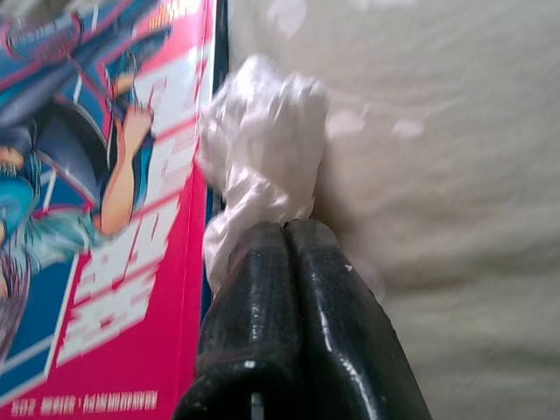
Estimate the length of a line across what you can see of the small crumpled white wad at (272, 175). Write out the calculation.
Real size ≈ 4.0 cm
Edges: (203, 171), (316, 179)
Apparent size = √((316 - 203)² + (179 - 171)²) = 113 px
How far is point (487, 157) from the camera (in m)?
0.116
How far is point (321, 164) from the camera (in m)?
0.127
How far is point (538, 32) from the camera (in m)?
0.134
